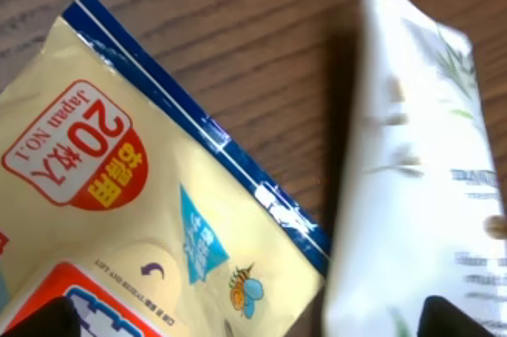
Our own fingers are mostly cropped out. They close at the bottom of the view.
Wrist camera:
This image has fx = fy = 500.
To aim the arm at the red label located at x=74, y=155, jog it 45mm left and 9mm up.
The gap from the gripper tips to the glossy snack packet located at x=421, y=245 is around 103mm.
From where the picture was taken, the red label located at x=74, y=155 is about 141mm away.
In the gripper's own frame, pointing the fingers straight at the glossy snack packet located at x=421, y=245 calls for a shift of 64mm right and 36mm down.
